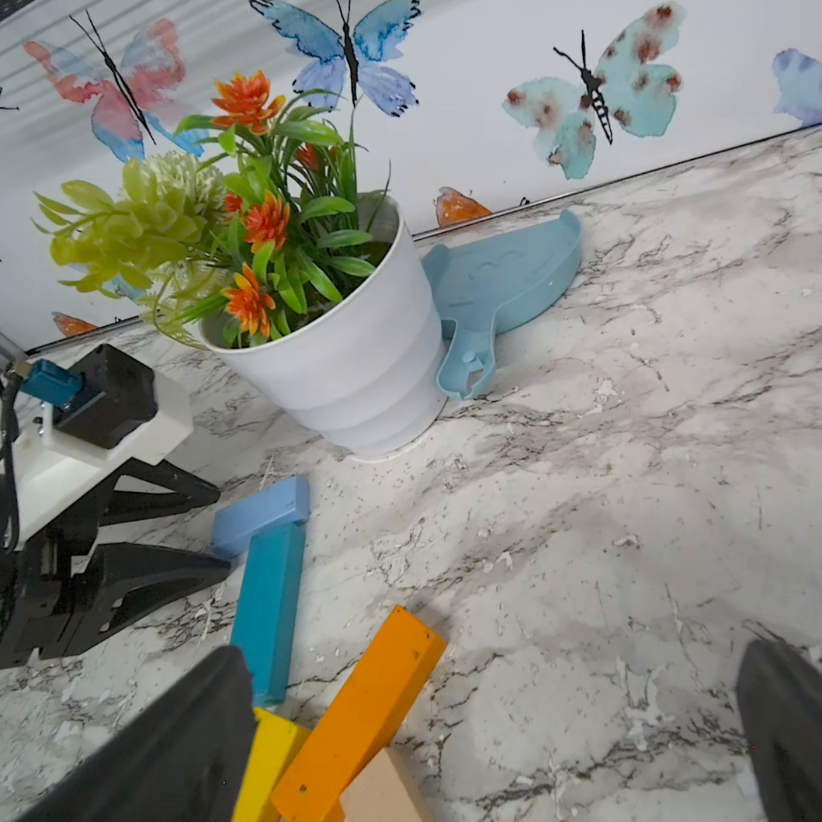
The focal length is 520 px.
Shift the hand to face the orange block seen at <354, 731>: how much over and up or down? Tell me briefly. I'd say 0.059 m left and 0.144 m down.
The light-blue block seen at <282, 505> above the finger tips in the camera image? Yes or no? Yes.
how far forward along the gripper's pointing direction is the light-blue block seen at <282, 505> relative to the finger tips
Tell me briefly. Approximately 0.195 m.
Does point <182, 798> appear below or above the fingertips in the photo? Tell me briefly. Point <182, 798> appears below the fingertips in the photo.
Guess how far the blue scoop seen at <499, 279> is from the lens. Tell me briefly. I'd say 0.420 m.
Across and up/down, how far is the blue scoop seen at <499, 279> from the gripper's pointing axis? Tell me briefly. Move the gripper 0.008 m right and 0.031 m down.
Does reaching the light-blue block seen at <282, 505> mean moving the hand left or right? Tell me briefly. Left!
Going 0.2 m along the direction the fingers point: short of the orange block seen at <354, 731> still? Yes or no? no
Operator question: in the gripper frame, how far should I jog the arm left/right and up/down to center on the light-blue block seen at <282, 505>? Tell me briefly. You'd move 0.129 m left and 0.122 m down.
